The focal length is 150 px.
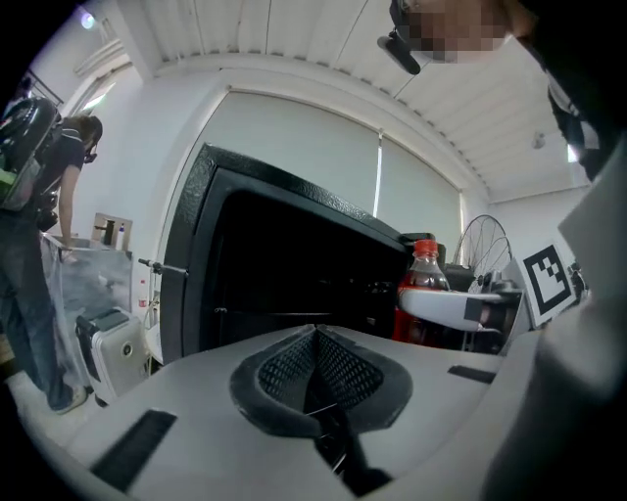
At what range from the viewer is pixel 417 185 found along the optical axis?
60.58 inches

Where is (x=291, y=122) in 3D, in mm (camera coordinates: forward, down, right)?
(1155, -1234, -229)

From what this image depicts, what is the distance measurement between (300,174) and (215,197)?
48.01 inches

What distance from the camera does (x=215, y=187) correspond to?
0.102 metres

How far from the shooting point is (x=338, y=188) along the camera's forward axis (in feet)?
4.105

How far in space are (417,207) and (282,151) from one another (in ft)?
5.217

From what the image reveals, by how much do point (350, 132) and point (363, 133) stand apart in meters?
0.186

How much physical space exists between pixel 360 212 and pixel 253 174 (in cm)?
13.4

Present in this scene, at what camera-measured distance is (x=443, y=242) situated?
64.72 inches

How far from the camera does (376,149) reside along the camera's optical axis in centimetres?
139.1

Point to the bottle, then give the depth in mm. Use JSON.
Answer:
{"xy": [424, 270], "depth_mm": 143}

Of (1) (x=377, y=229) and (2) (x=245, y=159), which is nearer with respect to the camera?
(2) (x=245, y=159)

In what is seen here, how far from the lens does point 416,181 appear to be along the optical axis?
1538 mm

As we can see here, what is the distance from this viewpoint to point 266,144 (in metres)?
1.097

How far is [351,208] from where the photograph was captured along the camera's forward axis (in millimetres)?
177

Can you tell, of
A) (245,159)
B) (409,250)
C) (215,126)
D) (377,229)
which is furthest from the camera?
(215,126)

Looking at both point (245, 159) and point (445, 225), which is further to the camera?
point (445, 225)

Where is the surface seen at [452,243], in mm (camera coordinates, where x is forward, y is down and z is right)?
(1714, -108, 2007)
